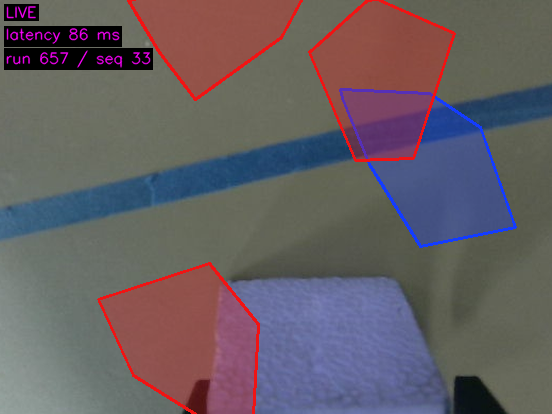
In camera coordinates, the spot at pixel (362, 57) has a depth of 14 cm.
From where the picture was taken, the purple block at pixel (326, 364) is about 12 cm away.
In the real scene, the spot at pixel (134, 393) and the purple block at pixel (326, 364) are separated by 9 cm, point to point.
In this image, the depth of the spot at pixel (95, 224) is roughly 16 cm.
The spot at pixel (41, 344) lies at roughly 17 cm from the camera.
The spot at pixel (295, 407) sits 11 cm from the camera.
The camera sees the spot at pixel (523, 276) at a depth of 17 cm.
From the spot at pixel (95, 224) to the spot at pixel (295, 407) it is 9 cm.
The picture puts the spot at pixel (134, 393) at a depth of 18 cm.
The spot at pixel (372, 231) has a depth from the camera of 16 cm.
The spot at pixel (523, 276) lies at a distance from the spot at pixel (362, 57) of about 10 cm.
